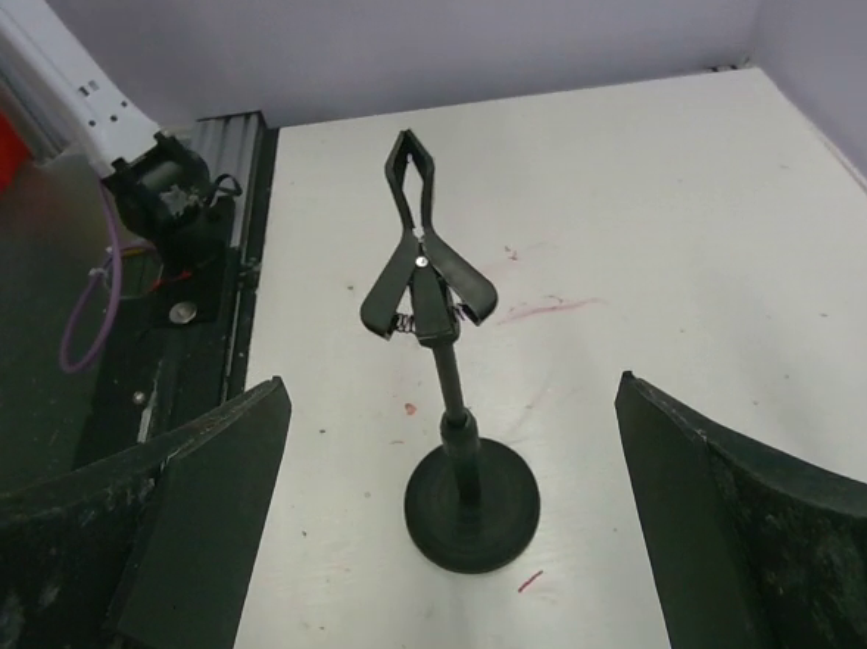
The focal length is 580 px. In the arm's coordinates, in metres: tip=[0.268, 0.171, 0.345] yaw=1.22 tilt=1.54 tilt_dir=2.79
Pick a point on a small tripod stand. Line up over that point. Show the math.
Small tripod stand: pixel (473, 495)
Spot straight below the gripper: (479, 634)
Error right in the picture ≈ -0.003 m
Error up in the picture ≈ 0.093 m
Picture right, in the arm's axes = (cos(yaw), sin(yaw)) = (cos(1.22), sin(1.22)) = (0.344, 0.939)
Picture up, in the arm's axes = (-sin(yaw), cos(yaw)) = (-0.939, 0.344)
Move = error right · picture right + error up · picture up = -0.003 · (0.344, 0.939) + 0.093 · (-0.939, 0.344) = (-0.088, 0.029) m
Target = tip + move = (0.268, 0.171) + (-0.088, 0.029) = (0.180, 0.200) m
Distance to move = √((-0.088)² + 0.029²) = 0.093 m
Lined up before moving (within 0.02 m)? 0.093 ≥ 0.02, so no
